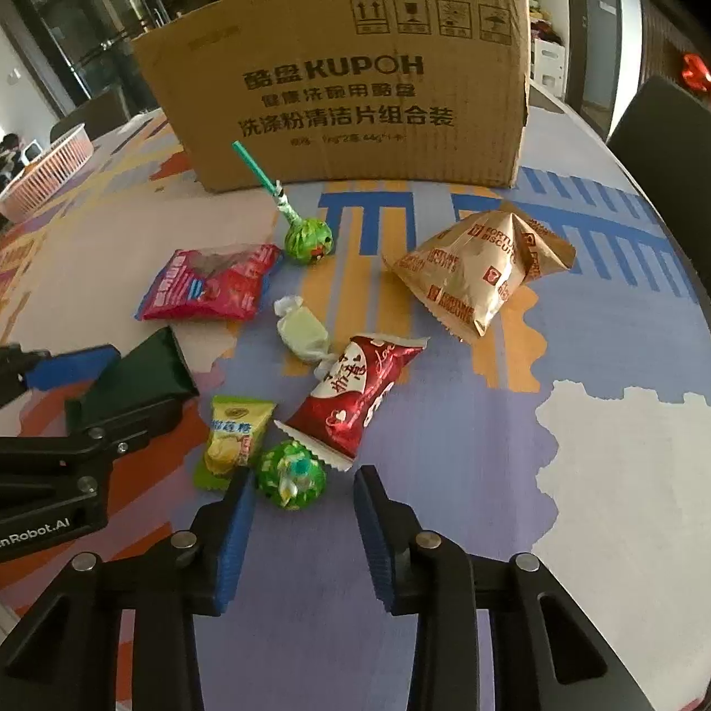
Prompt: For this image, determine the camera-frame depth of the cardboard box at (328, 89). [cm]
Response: About 14.1 centimetres

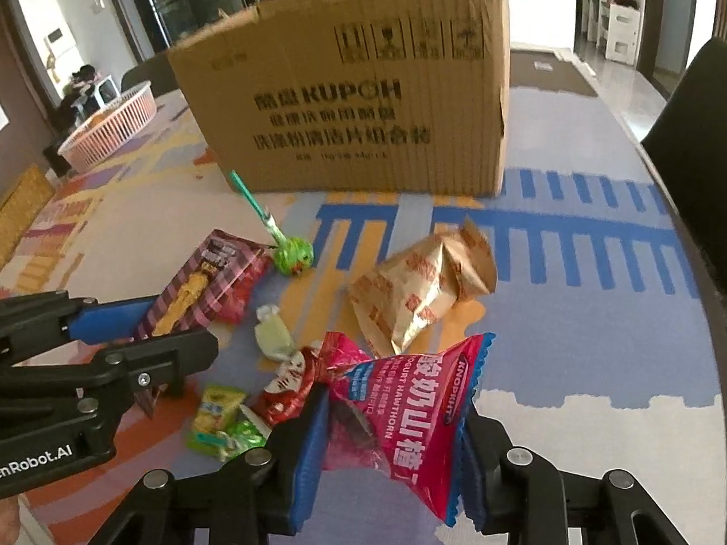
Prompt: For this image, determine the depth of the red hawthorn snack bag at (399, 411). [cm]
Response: About 9.7 centimetres

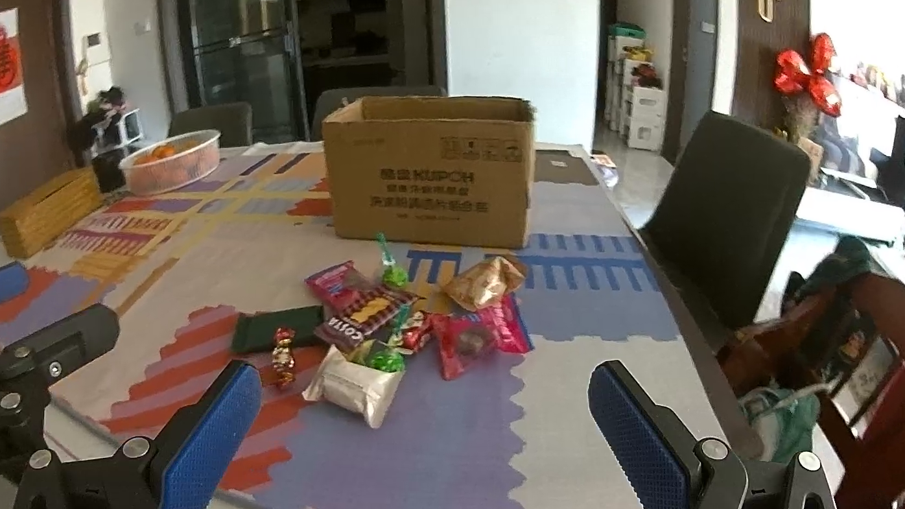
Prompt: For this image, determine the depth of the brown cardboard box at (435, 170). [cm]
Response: About 42.0 centimetres

